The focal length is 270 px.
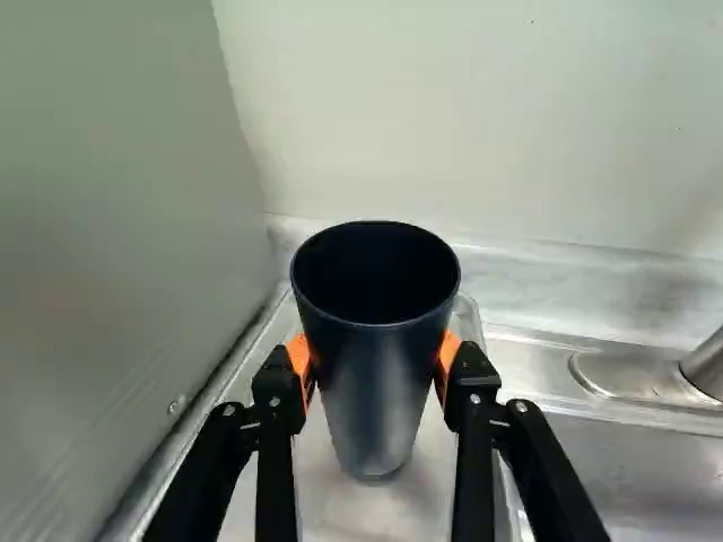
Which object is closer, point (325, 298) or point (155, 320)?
point (325, 298)

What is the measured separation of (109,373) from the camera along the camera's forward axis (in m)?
0.161

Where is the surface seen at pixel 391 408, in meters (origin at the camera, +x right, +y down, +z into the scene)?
(0.009, 0.059, 0.127)

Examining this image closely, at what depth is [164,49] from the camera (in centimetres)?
16.4

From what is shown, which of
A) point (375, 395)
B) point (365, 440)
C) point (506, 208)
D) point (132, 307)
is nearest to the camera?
point (375, 395)

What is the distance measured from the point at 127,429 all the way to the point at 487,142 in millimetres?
381

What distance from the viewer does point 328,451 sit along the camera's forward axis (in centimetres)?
22.5

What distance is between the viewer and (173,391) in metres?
0.212

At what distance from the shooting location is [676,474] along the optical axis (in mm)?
217

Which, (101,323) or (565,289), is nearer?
(101,323)

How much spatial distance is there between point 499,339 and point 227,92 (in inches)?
14.55

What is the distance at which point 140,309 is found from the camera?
0.580 feet

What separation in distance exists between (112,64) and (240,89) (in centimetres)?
17.5

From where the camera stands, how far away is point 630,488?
0.209m

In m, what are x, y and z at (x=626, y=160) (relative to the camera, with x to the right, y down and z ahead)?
(0.248, -0.118, 0.258)

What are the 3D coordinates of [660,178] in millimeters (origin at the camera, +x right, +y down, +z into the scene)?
(286, -103, 261)

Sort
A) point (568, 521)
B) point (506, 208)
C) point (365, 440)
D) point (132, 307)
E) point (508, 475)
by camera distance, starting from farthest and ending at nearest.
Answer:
point (506, 208) > point (508, 475) > point (132, 307) > point (365, 440) > point (568, 521)

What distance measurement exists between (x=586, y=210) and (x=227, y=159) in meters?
0.365

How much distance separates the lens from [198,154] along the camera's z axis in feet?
0.670

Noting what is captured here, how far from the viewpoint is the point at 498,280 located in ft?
1.090

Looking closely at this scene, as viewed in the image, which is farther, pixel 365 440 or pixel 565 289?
pixel 565 289

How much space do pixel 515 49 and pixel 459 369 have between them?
273mm

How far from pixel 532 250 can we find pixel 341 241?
26.3 cm
